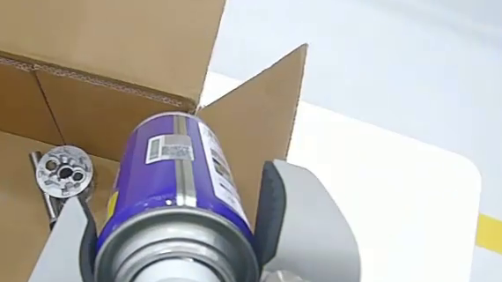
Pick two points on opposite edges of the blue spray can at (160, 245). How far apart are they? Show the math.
Real span ≈ 4.0 cm
Endpoints: (96, 269), (246, 215)
Apparent span = √((246 − 96)² + (269 − 215)²) = 159 px
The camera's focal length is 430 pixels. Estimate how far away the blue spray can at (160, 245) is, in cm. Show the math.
Distance = focal length × real span ÷ apparent span = 430 × 4.0 ÷ 159 = 10.8 cm
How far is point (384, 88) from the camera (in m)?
1.342
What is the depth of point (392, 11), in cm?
146.1
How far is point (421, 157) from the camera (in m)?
0.531
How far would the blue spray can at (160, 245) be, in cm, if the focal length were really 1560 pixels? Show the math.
Distance = focal length × real span ÷ apparent span = 1560 × 4.0 ÷ 159 = 39.2 cm
